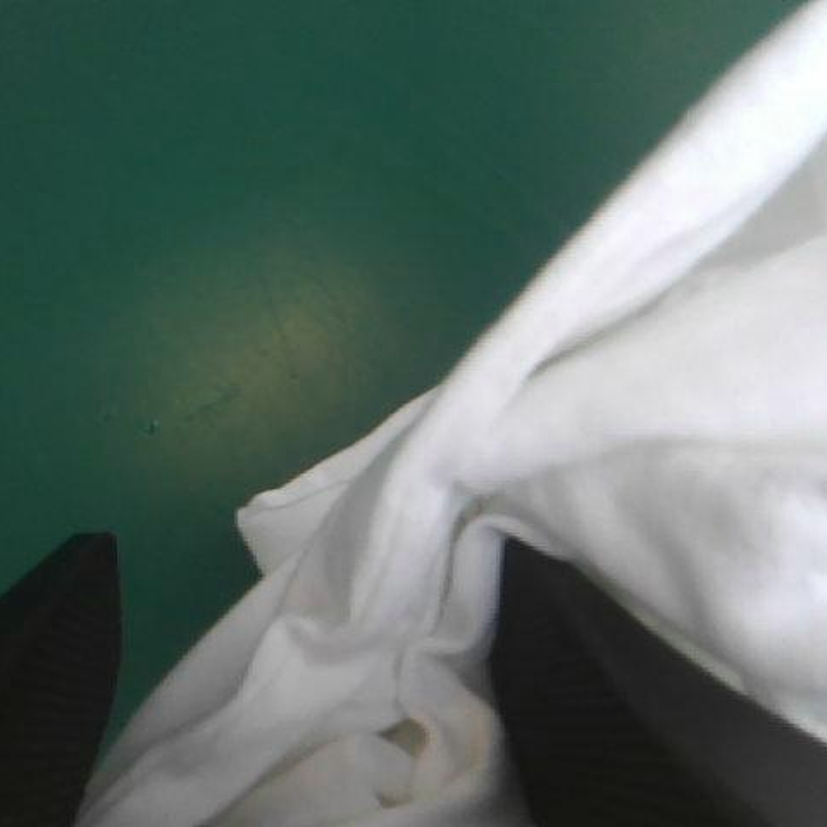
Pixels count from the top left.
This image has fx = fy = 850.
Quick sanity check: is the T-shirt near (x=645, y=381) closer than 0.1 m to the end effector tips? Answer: yes
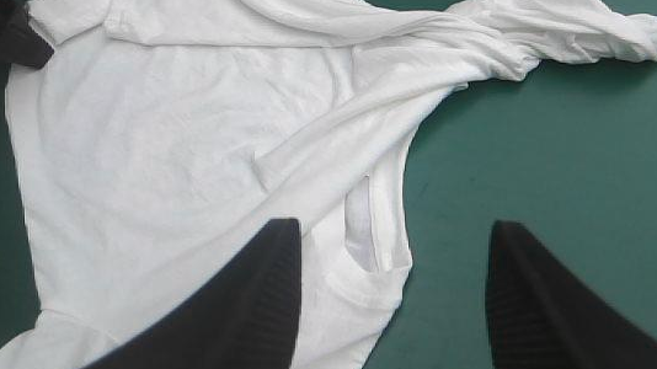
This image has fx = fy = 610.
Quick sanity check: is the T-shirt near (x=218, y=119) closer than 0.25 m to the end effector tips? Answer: no
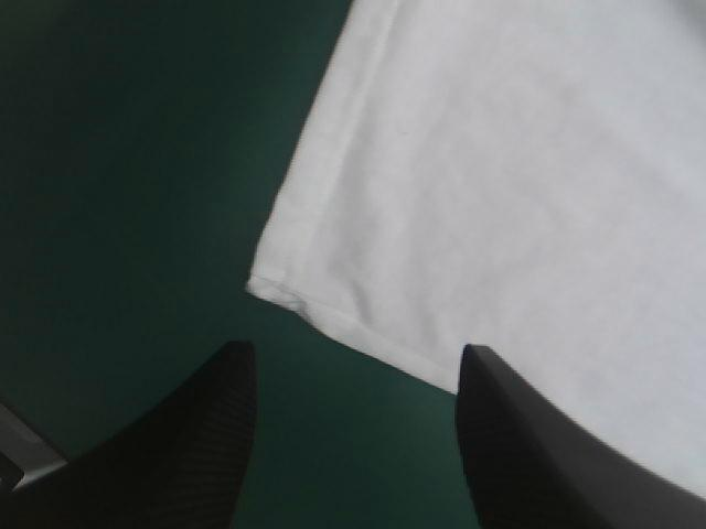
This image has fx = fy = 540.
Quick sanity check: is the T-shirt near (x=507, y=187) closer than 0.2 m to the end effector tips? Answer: yes
